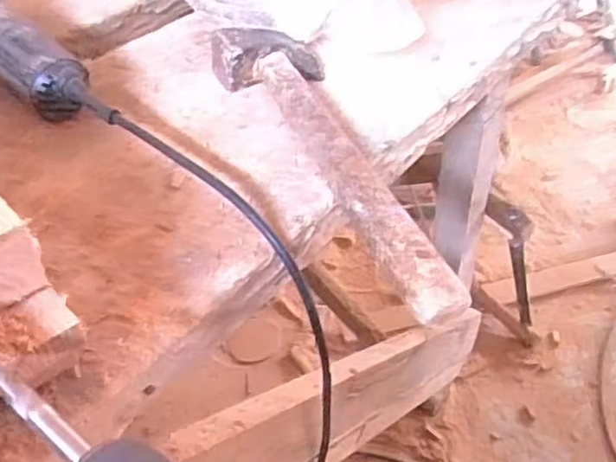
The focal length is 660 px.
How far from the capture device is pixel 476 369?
1.191 m

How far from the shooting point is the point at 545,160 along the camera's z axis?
161.5 cm

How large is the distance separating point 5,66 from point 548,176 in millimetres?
1335

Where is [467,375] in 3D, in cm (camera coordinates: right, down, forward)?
(28.3, 25.7, 118.1)

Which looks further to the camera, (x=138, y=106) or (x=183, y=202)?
(x=138, y=106)

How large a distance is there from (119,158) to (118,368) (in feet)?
0.633

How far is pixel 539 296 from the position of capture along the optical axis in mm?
1313

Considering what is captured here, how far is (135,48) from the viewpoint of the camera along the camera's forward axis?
2.132 ft

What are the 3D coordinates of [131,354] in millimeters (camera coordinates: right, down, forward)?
(-98, 68, 366)

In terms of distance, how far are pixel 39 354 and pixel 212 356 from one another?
947 mm

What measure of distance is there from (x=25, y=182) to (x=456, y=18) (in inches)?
17.60

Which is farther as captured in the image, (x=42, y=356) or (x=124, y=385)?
(x=124, y=385)

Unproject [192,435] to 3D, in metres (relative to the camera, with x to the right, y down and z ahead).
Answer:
(-0.073, 0.129, 0.416)

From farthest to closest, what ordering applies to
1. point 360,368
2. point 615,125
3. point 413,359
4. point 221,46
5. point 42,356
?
point 615,125, point 413,359, point 360,368, point 221,46, point 42,356

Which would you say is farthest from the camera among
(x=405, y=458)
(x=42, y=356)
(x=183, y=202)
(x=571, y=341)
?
(x=571, y=341)

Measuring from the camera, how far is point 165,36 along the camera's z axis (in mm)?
658

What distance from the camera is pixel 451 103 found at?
0.574m

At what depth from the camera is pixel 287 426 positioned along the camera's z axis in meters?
0.503

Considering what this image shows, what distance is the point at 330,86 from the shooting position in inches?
22.79

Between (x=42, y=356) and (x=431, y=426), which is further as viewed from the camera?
(x=431, y=426)

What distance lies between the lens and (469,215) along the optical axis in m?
0.788

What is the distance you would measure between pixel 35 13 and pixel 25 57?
204 mm

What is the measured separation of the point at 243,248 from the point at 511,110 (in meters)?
1.517
